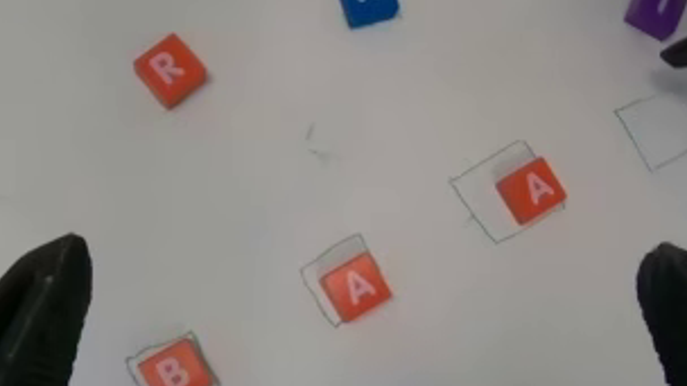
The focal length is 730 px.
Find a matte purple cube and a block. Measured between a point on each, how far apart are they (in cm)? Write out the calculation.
Matte purple cube: at (661, 1), depth: about 46.3 cm
Block: at (168, 66), depth: about 41.0 cm
Difference in the image plane: about 31.0 cm
Depth difference = 46.3 - 41.0 = 5.3 cm
Straight-line distance = sqrt(difference in the image plane^2 + depth difference^2) = sqrt(31.0^2 + 5.3^2) = 31.4 cm
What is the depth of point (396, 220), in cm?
43.5
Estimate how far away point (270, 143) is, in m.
0.429
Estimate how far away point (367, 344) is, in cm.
42.2
